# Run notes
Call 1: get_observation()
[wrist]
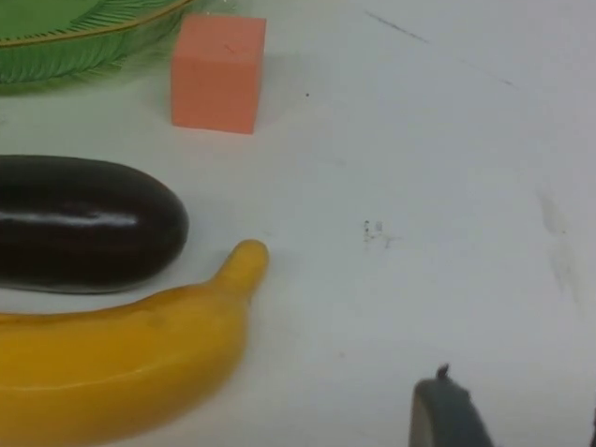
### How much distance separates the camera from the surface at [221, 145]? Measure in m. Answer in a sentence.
In camera coordinates, the surface at [221, 145] has a depth of 0.351 m.

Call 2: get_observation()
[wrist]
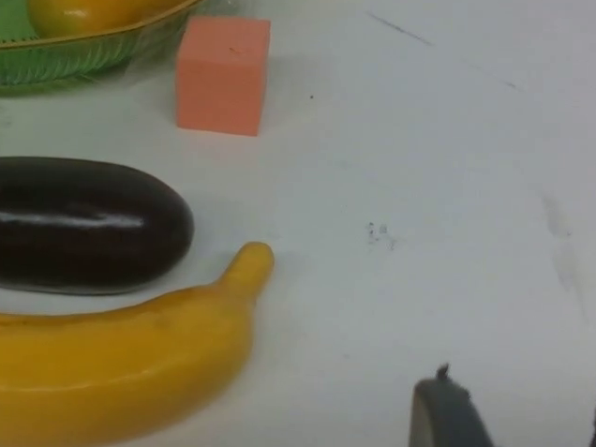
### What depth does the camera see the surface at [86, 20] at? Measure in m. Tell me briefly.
The camera depth at the surface at [86, 20] is 0.352 m.

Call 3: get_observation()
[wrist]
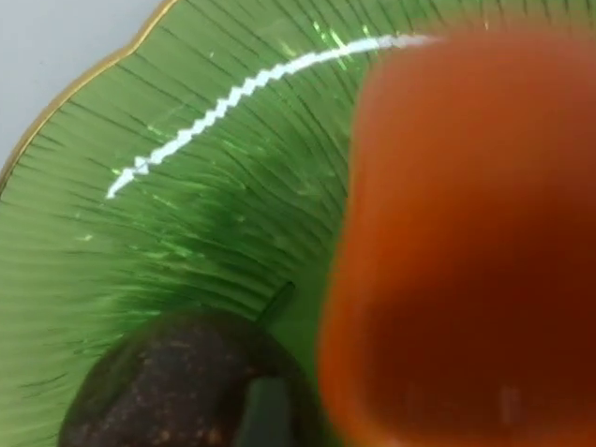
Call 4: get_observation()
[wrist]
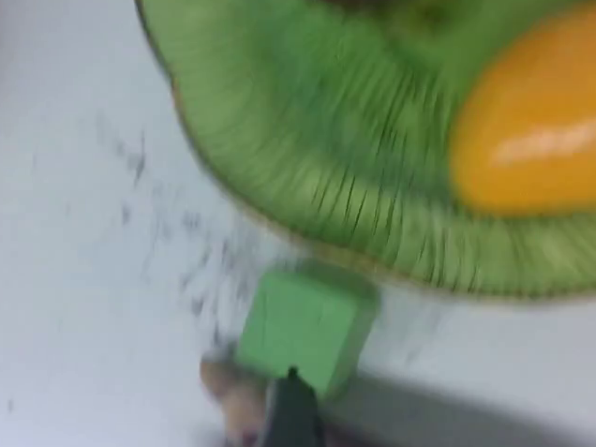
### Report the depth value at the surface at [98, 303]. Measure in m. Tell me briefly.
The camera depth at the surface at [98, 303] is 0.355 m.

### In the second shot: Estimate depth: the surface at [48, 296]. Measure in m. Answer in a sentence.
The camera sees the surface at [48, 296] at a depth of 0.282 m.

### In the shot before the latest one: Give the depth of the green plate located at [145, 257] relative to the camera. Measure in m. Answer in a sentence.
Seen from the camera, the green plate located at [145, 257] lies at a depth of 0.246 m.

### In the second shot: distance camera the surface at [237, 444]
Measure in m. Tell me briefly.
The depth of the surface at [237, 444] is 0.251 m.

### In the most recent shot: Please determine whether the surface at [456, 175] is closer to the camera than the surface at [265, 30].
yes

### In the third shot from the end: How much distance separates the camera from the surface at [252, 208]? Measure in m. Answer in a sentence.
The surface at [252, 208] appears at a camera distance of 0.326 m.

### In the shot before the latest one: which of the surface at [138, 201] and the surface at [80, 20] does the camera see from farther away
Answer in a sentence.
Ranking the surface at [138, 201] and the surface at [80, 20] by depth, the farther comes out as the surface at [80, 20].

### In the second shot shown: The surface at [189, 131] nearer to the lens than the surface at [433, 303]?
no

